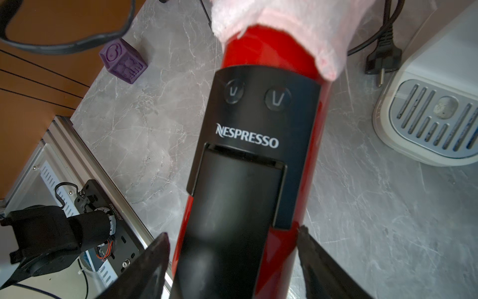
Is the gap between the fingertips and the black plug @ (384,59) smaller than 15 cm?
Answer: no
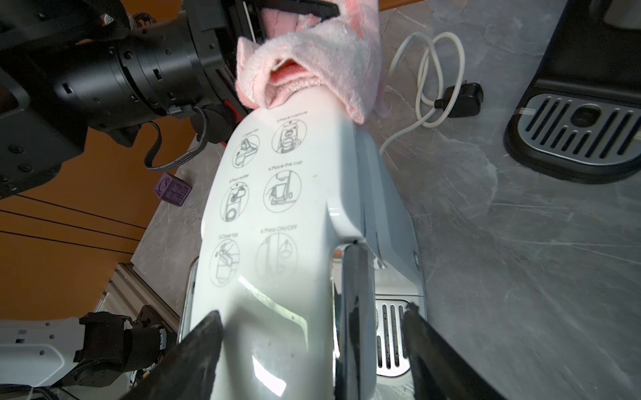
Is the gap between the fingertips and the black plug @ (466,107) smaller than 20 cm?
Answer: no
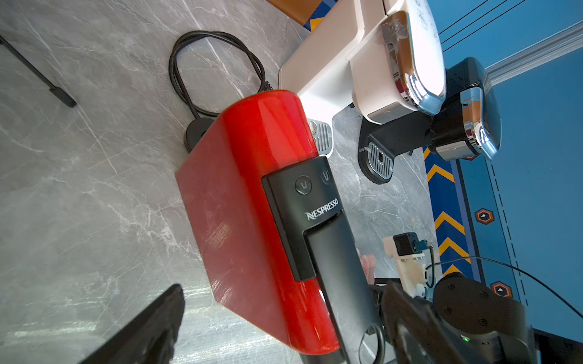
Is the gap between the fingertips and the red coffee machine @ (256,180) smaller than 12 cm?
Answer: yes
